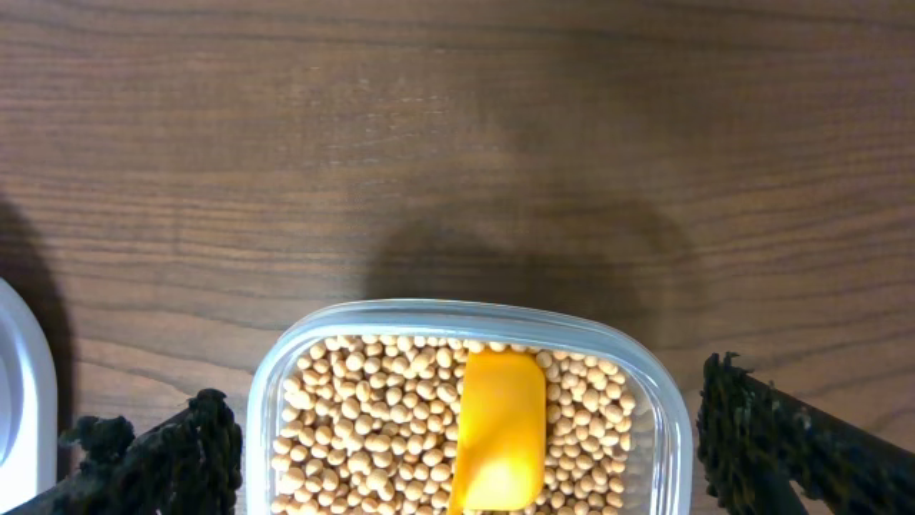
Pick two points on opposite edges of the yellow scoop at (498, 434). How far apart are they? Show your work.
Real size ~ 3.1 cm
Edges: (459, 430), (544, 440)
Size in pixels = sqrt((544 - 459)**2 + (440 - 430)**2) = 86 px
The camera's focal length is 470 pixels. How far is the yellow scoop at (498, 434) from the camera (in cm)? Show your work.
Depth = focal length * real size / size in pixels = 470 * 3.1 / 86 = 16.9 cm
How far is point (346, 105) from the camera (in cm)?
23.2
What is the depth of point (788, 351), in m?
0.217
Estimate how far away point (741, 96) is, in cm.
21.1
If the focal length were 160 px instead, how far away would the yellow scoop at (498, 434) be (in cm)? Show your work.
Depth = focal length * real size / size in pixels = 160 * 3.1 / 86 = 5.8 cm
